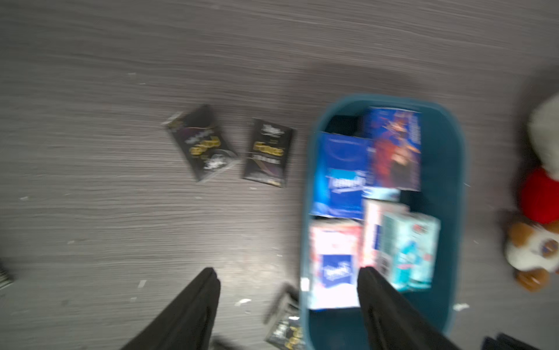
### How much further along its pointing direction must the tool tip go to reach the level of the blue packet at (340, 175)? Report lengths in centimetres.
10 centimetres.

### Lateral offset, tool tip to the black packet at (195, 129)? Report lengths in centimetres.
Left: 9 centimetres.

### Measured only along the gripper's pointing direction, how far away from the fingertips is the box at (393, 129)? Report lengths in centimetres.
12 centimetres.

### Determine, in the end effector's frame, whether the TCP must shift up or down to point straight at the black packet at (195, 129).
Up.

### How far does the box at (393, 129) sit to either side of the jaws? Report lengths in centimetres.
Right: 11 centimetres.

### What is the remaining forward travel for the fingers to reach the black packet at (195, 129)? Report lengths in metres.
0.13 metres.

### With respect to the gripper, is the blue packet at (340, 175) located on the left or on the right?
Right.

